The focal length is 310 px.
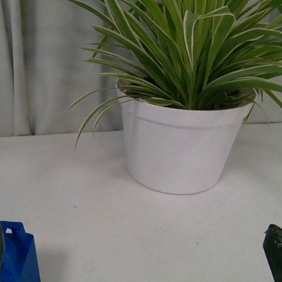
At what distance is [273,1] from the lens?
0.346m

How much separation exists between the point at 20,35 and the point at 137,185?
282 millimetres

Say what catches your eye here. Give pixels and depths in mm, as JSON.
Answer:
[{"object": "white pot", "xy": [180, 144], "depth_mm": 388}]

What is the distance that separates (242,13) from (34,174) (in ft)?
1.150

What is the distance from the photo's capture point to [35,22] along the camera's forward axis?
467 mm

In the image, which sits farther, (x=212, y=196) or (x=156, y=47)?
(x=212, y=196)

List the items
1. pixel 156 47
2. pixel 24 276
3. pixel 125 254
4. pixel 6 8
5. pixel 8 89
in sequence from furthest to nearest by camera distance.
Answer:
1. pixel 8 89
2. pixel 6 8
3. pixel 156 47
4. pixel 125 254
5. pixel 24 276

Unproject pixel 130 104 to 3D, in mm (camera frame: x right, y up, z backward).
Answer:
(-14, 45, -391)

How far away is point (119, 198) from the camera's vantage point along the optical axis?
0.420 meters

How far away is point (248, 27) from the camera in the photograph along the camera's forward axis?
36.4 cm

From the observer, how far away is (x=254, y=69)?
336 mm

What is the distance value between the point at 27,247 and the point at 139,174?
23.0cm

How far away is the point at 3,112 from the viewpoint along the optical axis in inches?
20.78

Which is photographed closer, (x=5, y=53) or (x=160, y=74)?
(x=160, y=74)

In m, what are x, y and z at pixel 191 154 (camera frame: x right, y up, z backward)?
(0.062, -0.016, -0.397)

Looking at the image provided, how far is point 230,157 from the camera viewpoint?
0.545 m

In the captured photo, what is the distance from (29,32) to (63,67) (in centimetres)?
7.5

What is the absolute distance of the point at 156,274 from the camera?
1.022ft
